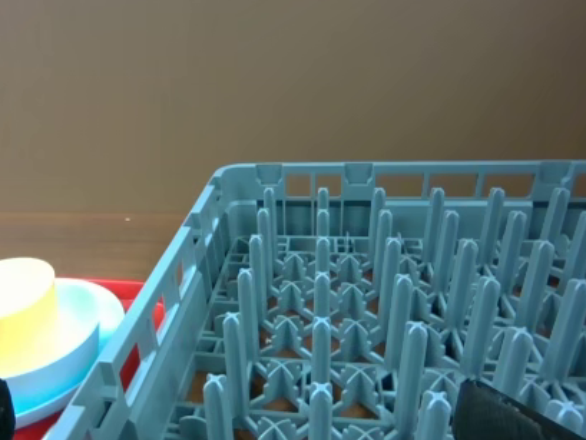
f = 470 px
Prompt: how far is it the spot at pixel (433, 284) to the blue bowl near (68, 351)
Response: I'd say 0.315m.

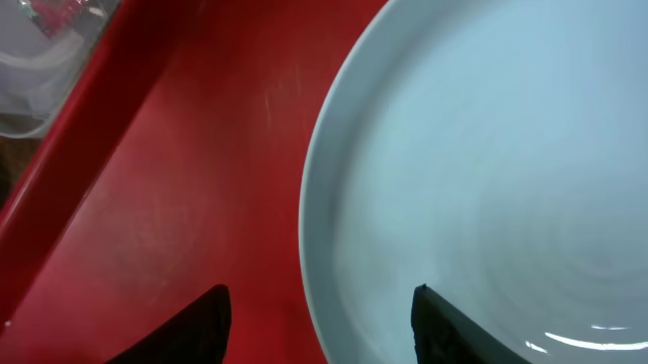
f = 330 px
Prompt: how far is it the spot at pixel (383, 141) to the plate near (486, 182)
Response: I'd say 0.037m.

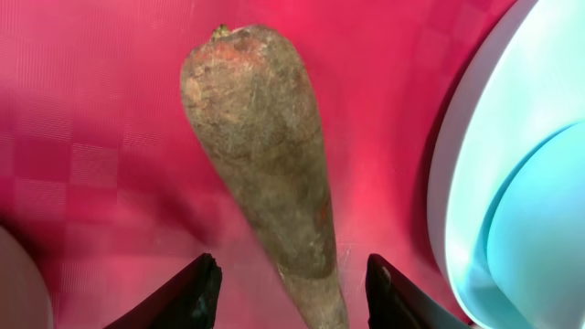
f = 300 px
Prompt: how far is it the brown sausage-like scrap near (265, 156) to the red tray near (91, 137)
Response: I'd say 0.052m.

